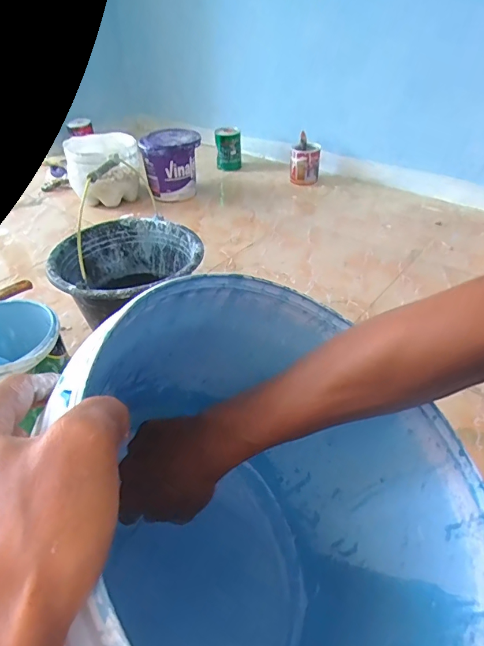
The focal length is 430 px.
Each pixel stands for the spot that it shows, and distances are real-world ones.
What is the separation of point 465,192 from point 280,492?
130.7cm

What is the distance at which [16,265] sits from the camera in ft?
3.779

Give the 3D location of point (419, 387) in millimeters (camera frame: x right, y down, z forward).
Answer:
(120, 43, 287)

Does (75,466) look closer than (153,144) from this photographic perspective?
Yes

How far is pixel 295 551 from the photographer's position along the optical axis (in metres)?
0.452

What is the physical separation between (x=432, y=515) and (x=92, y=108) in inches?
90.30

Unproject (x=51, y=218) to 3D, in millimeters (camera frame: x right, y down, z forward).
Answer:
(-599, -328, 1344)

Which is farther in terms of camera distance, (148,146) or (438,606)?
(148,146)

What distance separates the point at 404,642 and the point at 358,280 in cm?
87.8

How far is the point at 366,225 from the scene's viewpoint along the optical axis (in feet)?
3.909

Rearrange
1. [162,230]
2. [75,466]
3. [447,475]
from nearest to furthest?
[75,466] → [447,475] → [162,230]

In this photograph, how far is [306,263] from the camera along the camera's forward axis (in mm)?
1150

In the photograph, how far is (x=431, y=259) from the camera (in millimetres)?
1138

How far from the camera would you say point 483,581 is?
29.1cm

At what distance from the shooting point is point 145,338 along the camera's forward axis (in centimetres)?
31.3

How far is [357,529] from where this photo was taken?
39.8cm

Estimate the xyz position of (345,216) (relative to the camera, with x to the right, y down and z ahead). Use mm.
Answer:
(305, -311, 1254)

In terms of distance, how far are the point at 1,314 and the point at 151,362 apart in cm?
49.2

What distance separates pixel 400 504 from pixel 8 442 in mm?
325

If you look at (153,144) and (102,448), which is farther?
(153,144)

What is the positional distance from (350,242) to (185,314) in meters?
0.953

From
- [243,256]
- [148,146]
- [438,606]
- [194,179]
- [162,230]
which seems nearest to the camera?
[438,606]

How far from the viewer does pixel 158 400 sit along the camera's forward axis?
425 mm
